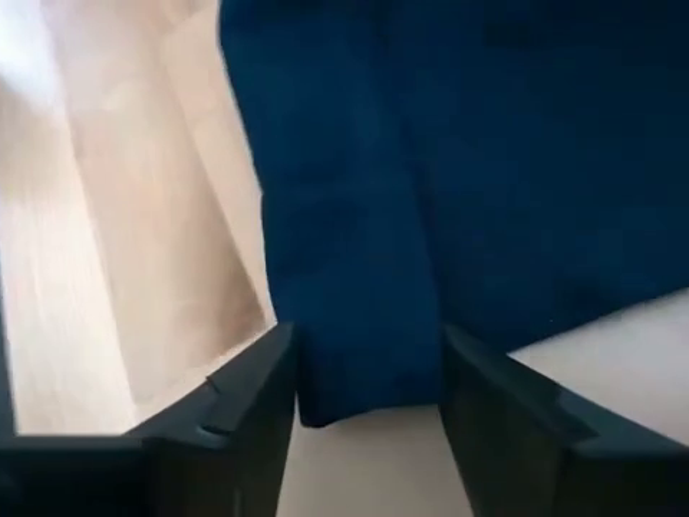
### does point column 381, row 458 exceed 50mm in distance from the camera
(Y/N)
Y

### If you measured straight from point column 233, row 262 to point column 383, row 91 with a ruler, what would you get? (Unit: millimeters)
66mm

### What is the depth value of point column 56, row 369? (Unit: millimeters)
145mm

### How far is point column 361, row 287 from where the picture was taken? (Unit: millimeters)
113mm

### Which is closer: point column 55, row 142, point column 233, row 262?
point column 233, row 262

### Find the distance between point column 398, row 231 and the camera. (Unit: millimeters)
116mm

